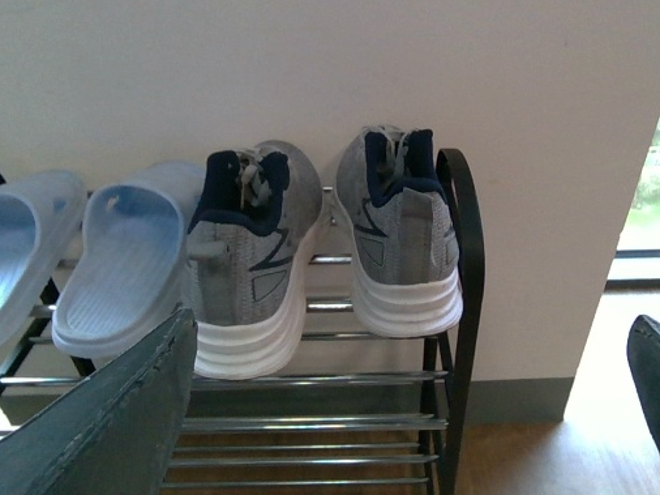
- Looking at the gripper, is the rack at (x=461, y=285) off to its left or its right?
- Right
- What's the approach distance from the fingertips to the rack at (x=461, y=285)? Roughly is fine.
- 0.21 metres
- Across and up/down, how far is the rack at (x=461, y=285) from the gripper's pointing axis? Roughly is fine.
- Right by 0.05 metres, down by 0.15 metres
